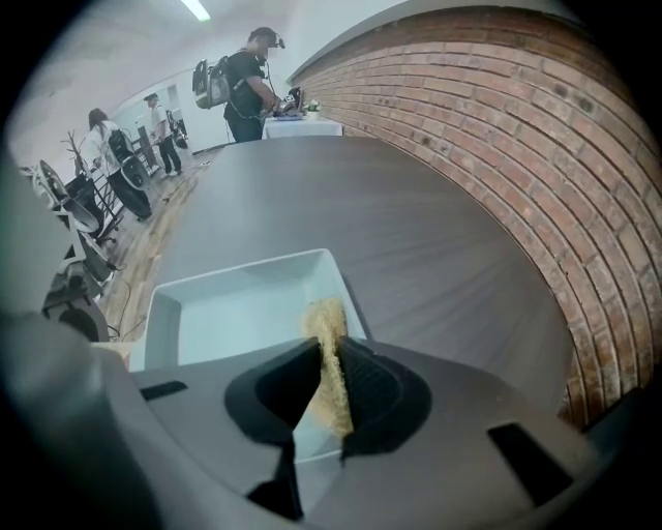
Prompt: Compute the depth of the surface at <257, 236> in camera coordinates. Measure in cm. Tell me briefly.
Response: 21.3 cm, roughly.

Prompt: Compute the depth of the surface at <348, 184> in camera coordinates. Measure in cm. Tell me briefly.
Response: 32.2 cm, roughly.

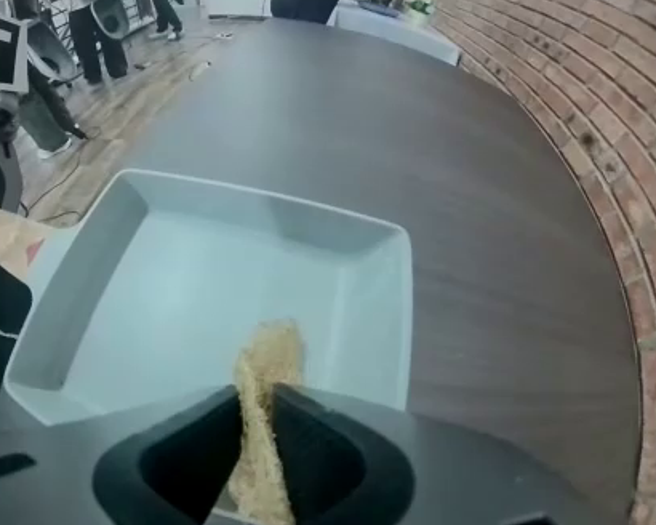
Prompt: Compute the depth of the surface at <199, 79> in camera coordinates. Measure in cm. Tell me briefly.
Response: 26.5 cm, roughly.

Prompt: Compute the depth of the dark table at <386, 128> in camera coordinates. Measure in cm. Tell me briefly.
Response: 28.3 cm, roughly.

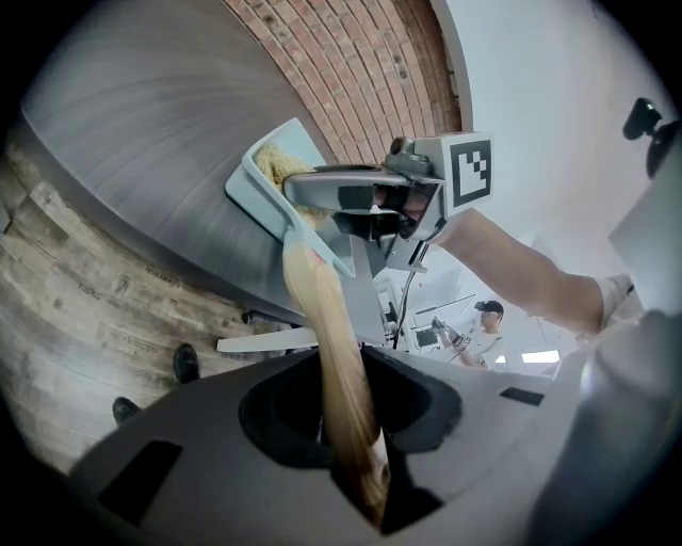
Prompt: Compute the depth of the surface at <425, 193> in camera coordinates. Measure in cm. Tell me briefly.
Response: 11.5 cm, roughly.

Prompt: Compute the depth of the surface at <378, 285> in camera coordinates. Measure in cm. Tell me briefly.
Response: 156.9 cm, roughly.

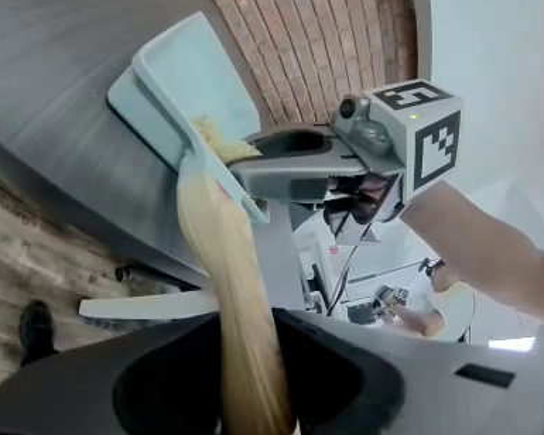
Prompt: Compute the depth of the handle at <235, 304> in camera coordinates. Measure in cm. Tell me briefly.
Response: 8.6 cm, roughly.

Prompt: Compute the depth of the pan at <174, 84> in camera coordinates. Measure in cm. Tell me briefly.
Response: 14.8 cm, roughly.

